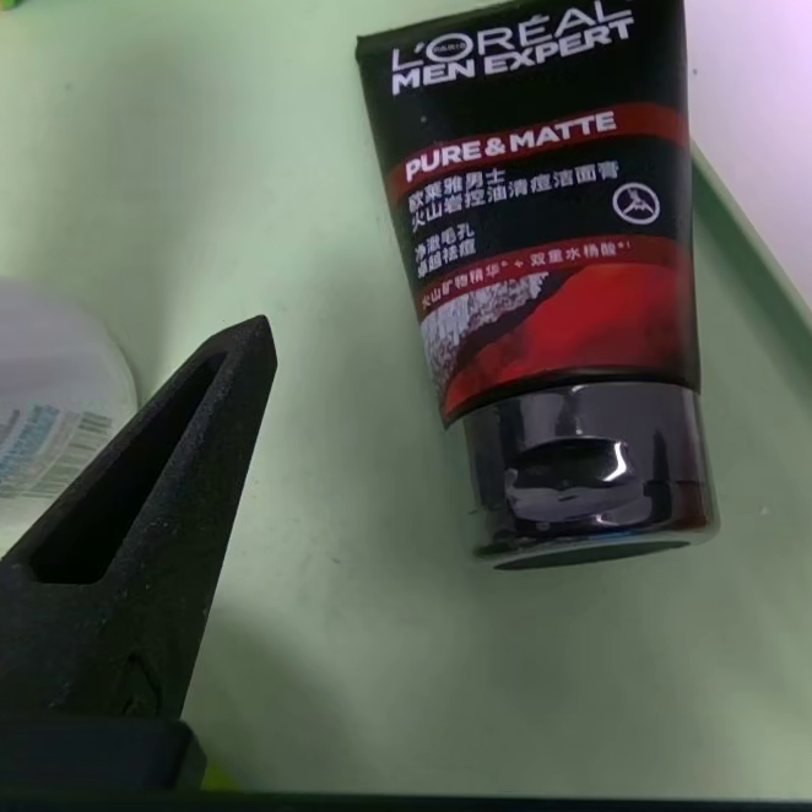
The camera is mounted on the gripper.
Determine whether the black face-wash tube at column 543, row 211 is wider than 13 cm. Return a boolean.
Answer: false
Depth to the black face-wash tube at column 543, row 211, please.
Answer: about 148 mm
